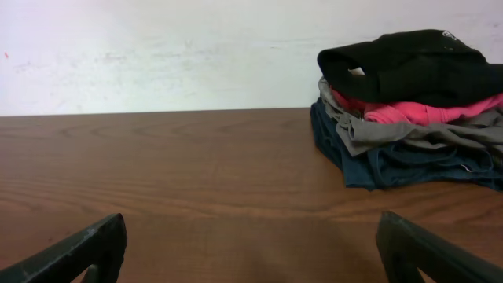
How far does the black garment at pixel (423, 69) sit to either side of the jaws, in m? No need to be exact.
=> From here, 0.22 meters to the right.
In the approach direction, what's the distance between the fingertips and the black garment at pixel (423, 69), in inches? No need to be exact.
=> 11 inches ahead.
